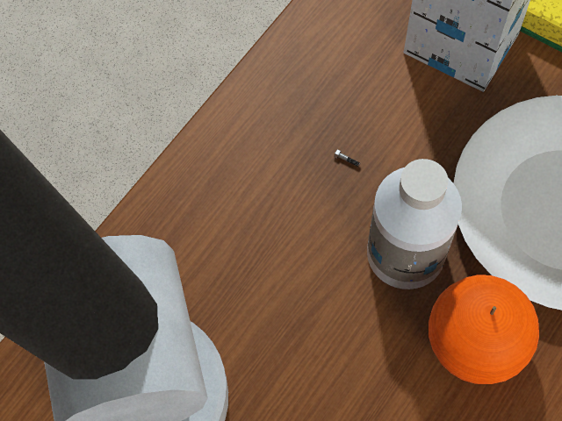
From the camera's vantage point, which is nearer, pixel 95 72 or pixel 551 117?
pixel 551 117

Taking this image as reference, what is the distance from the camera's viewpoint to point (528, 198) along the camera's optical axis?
78.8 cm

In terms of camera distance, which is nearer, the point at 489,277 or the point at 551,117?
the point at 489,277

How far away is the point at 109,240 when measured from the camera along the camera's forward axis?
586 mm

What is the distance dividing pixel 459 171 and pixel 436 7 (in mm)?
122

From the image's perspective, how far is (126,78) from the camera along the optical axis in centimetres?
163.7

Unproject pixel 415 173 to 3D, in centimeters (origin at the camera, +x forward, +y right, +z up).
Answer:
(66.6, 8.6, 2.4)

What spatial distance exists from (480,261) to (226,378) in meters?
0.199

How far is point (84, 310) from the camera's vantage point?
481 millimetres

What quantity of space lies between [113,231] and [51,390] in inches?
8.91

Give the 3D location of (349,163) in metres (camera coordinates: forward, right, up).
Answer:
(0.806, 0.053, 0.036)

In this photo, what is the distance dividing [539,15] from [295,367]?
1.112 ft

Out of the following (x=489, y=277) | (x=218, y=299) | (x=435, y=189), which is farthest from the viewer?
(x=218, y=299)

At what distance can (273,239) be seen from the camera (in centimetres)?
78.1

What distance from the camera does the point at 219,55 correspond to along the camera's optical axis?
1.653 meters

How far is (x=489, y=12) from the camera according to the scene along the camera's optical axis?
744 millimetres

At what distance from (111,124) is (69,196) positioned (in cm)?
13.3

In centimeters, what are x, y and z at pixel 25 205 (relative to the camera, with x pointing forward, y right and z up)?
(40.3, -9.9, 0.2)

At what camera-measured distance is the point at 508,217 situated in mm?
782

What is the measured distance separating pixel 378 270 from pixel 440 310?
0.070 m

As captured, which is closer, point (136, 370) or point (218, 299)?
point (136, 370)

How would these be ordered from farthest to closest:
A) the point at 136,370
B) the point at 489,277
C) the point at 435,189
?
the point at 489,277 > the point at 435,189 > the point at 136,370

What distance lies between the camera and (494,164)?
79.3cm
